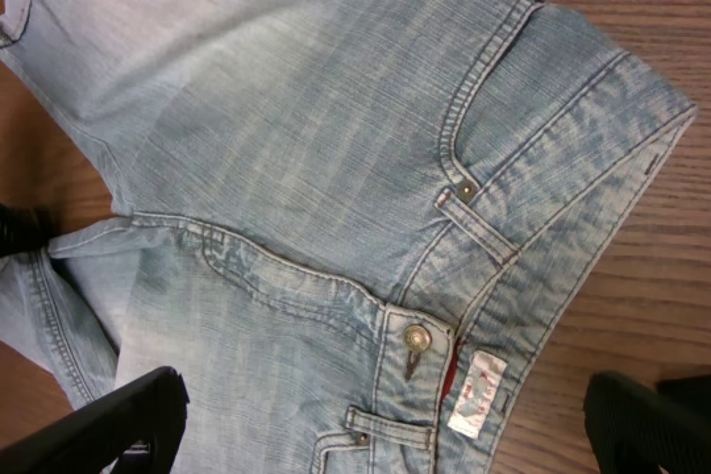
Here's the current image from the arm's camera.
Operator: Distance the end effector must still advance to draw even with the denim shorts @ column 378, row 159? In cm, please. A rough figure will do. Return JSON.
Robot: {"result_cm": 19}
